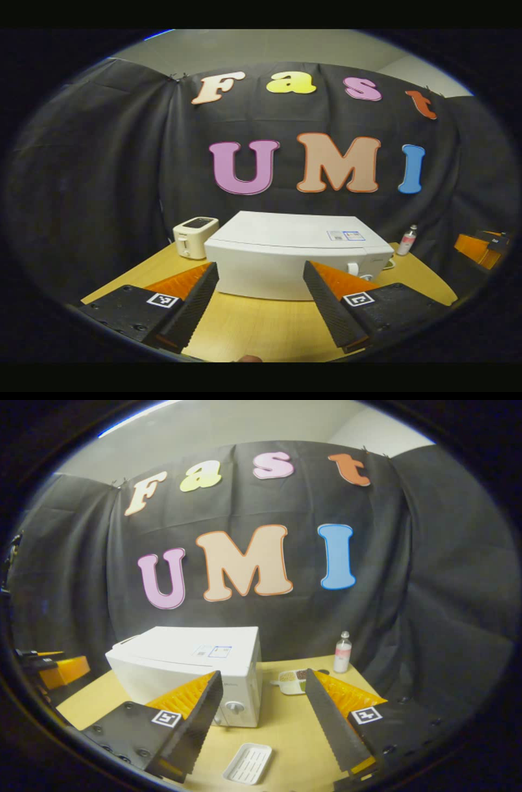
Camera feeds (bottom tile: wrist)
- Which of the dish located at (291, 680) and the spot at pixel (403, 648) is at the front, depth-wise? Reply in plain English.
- The dish located at (291, 680) is nearer.
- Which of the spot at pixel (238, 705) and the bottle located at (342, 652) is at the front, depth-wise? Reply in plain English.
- The spot at pixel (238, 705) is nearer.
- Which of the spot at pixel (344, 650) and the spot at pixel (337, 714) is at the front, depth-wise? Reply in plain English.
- The spot at pixel (337, 714) is nearer.
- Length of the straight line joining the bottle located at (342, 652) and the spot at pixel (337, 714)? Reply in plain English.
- Approximately 57.1 centimeters.
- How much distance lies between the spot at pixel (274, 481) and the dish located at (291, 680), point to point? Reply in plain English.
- The distance is about 90.9 centimeters.
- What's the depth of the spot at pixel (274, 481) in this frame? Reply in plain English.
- Estimated at 59.8 centimeters.
